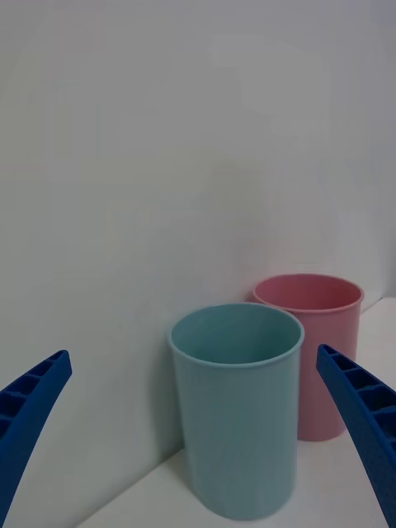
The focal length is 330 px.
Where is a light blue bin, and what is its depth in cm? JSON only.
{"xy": [238, 413], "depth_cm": 34.9}
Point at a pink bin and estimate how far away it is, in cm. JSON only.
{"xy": [322, 328], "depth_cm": 44.3}
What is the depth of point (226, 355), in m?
0.485
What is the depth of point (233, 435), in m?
0.358
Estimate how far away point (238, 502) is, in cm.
38.5
